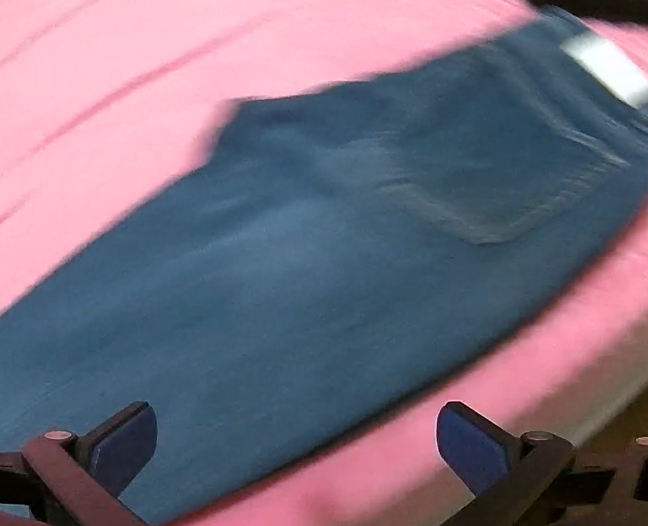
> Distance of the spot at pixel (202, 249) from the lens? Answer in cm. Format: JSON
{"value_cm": 37.7}
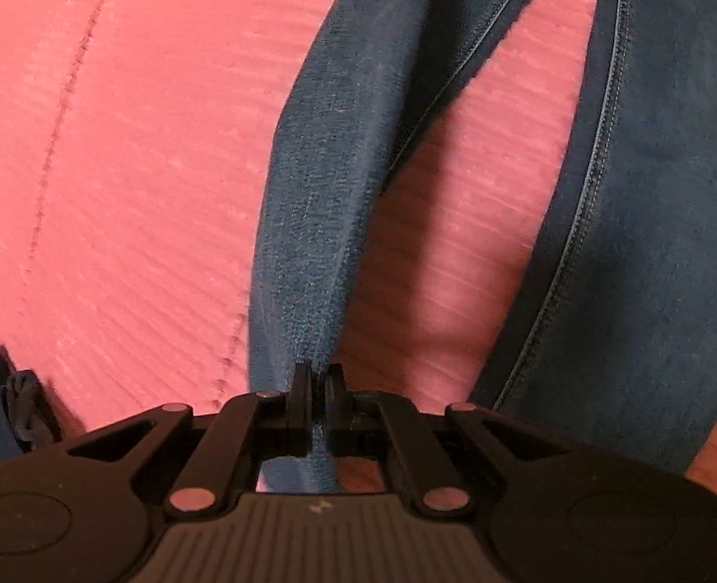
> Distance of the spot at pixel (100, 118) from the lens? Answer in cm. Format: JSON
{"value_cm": 35.4}
